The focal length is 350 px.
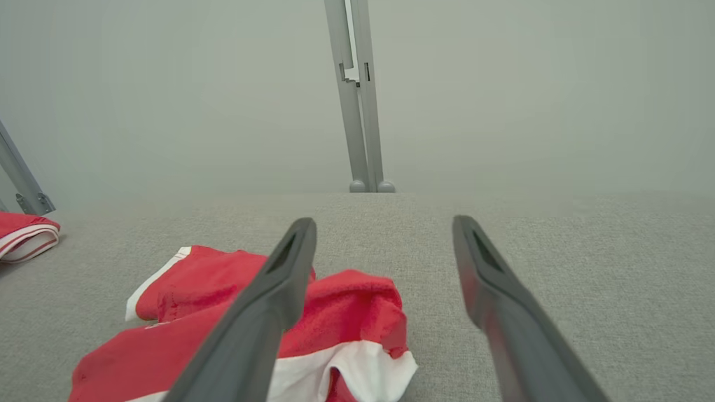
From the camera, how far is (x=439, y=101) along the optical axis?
2.221ft

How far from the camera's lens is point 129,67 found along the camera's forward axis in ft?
2.597

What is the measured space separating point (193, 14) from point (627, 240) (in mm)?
825

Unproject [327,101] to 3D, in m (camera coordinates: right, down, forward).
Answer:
(-0.062, -0.212, 0.737)

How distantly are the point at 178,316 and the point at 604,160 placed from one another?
761 mm

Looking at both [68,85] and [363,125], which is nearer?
[363,125]

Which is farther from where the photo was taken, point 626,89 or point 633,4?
point 626,89

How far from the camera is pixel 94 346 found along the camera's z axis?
0.984 ft

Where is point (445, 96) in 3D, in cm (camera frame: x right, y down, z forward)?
(17.5, -20.5, 67.0)

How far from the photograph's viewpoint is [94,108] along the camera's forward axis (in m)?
0.868

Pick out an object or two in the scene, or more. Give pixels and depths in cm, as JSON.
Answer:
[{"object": "garment", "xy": [356, 312], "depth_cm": 22.2}]

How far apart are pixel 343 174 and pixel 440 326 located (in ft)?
1.899

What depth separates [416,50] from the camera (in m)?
0.640

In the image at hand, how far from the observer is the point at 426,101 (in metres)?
0.682

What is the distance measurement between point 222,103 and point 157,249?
46.9 cm

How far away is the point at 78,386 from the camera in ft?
0.736

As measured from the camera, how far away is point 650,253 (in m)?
0.312
